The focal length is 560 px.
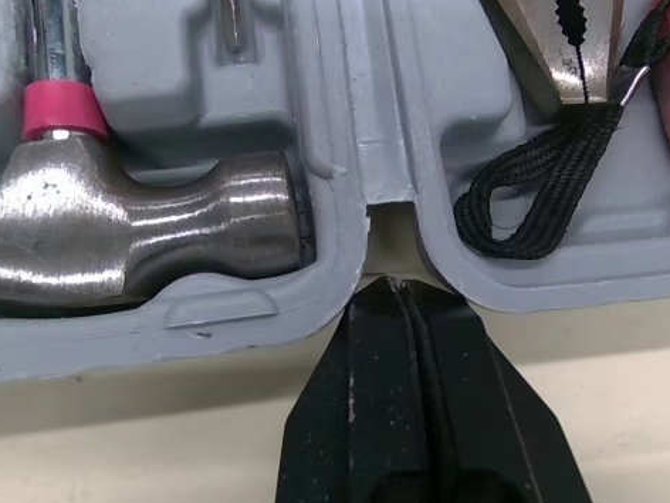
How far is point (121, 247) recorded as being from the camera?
86 millimetres

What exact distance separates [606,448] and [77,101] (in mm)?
110

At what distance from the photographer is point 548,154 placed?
0.095 meters

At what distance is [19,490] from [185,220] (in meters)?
0.056

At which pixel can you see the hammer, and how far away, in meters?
[115,229], 0.087 meters

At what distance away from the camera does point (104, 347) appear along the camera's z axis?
8.2cm

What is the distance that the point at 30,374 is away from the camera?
82 mm

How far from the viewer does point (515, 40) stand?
0.097 meters

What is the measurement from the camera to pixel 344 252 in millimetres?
84

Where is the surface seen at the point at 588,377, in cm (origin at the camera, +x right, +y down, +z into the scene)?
(4.7, 2.3, 10.1)

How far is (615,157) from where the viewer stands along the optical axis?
10.1cm

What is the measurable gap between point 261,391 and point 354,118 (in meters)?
0.050

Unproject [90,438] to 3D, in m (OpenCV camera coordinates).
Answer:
(-0.043, 0.033, 0.099)

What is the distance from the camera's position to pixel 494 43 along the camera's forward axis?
0.313ft

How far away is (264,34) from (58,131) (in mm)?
38
